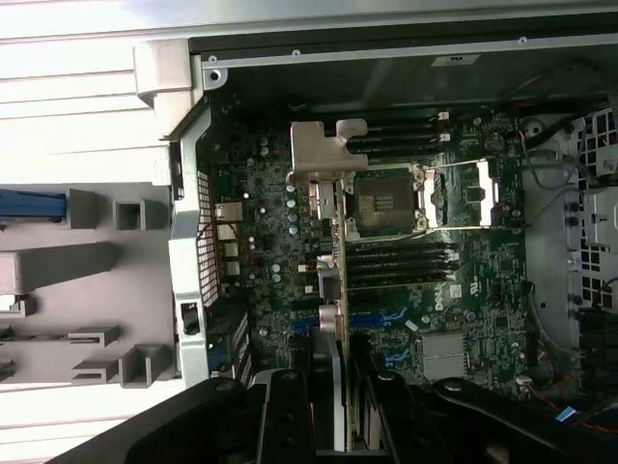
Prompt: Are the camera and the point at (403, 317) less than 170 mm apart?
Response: no

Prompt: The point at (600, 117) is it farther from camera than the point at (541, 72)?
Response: yes

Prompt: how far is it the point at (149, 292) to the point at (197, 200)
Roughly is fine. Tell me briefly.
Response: Close to 195 mm.

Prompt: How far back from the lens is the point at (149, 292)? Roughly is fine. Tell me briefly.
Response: The point at (149, 292) sits about 393 mm away.

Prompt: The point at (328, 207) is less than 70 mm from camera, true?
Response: no

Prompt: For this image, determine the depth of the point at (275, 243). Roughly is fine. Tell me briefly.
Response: Estimated at 378 mm.

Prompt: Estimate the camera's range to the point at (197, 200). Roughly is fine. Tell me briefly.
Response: 243 mm from the camera.

